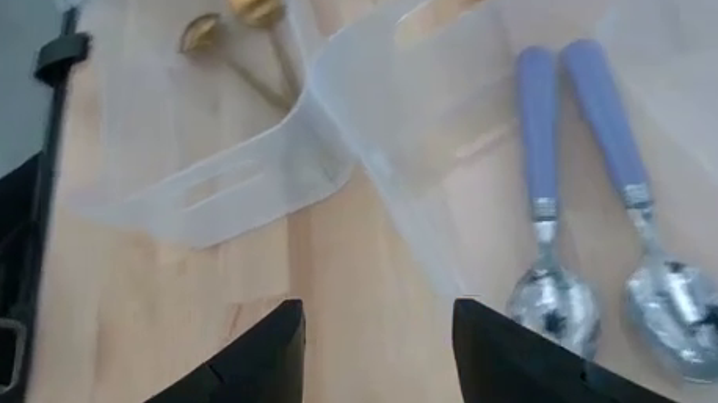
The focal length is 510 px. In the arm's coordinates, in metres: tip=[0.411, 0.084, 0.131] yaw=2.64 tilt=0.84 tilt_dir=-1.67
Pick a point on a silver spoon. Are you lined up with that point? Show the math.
Silver spoon: pixel (681, 314)
Where the gripper would land if lowered vertically: (489, 384)
Gap right in the picture ≈ 0.079 m
Gap up in the picture ≈ 0.023 m
Picture right, in the arm's axes = (cos(yaw), sin(yaw)) = (cos(2.64), sin(2.64)) = (-0.877, 0.481)
Picture up, in the arm's axes = (-sin(yaw), cos(yaw)) = (-0.481, -0.877)
Move = gap right * picture right + gap up * picture up = 0.079 * (-0.877, 0.481) + 0.023 * (-0.481, -0.877) = (-0.080, 0.018) m
New position = tip + move = (0.411, 0.084) + (-0.080, 0.018) = (0.331, 0.102) m
Distance to move = sqrt((-0.080)^2 + 0.018^2) = 0.082 m
Lined up (within 0.02 m)? 0.082 >= 0.02, so no
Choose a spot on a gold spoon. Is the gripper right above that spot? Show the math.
Gold spoon: pixel (201, 41)
Where the gripper would land if lowered vertically: (489, 384)
Gap right in the picture ≈ -0.172 m
Gap up in the picture ≈ 0.240 m
Picture right, in the arm's axes = (cos(yaw), sin(yaw)) = (cos(2.64), sin(2.64)) = (-0.877, 0.481)
Picture up, in the arm's axes = (-sin(yaw), cos(yaw)) = (-0.481, -0.877)
Move = gap right * picture right + gap up * picture up = -0.172 * (-0.877, 0.481) + 0.240 * (-0.481, -0.877) = (0.035, -0.293) m
New position = tip + move = (0.411, 0.084) + (0.035, -0.293) = (0.446, -0.209) m
Distance to move = sqrt(0.035^2 + (-0.293)^2) = 0.295 m
Lined up (within 0.02 m)? 0.295 >= 0.02, so no
